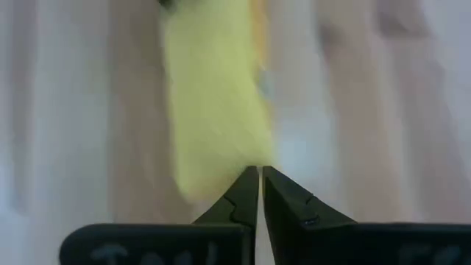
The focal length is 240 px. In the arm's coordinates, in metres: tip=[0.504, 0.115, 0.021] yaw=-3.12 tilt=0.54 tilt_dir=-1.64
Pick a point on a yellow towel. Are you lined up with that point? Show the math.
Yellow towel: pixel (223, 142)
Spot straight below the gripper: (251, 174)
Offset right in the picture ≈ -0.018 m
Offset up in the picture ≈ 0.018 m
Picture right, in the arm's axes = (cos(yaw), sin(yaw)) = (cos(-3.12), sin(-3.12)) = (-1.000, -0.022)
Picture up, in the arm's axes = (-sin(yaw), cos(yaw)) = (0.022, -1.000)
Move = offset right × picture right + offset up × picture up = -0.018 × (-1.000, -0.022) + 0.018 × (0.022, -1.000) = (0.018, -0.018) m
Goal = tip + move = (0.504, 0.115) + (0.018, -0.018) = (0.522, 0.097) m
Distance to move = √(0.018² + (-0.018)²) = 0.025 m
Lined up (within 0.02 m)? 0.025 ≥ 0.02, so no
